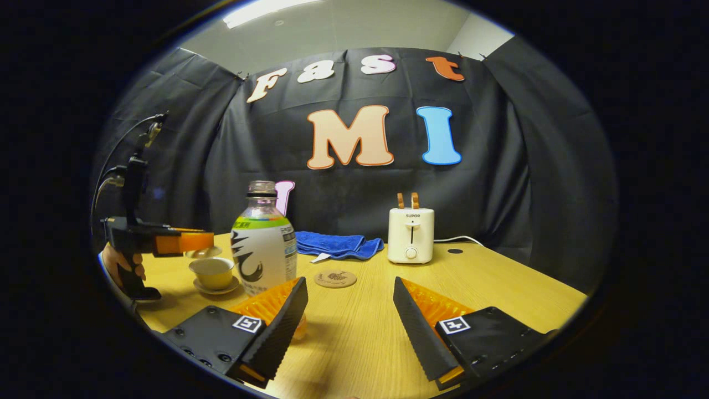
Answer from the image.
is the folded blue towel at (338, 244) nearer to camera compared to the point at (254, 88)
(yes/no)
Yes

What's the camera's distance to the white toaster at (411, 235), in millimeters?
449 millimeters

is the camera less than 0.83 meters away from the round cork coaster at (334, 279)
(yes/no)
Yes

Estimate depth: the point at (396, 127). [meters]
0.697 meters

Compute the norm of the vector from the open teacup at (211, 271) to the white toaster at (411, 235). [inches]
18.0 inches

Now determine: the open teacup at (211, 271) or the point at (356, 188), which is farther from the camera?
The point at (356, 188)

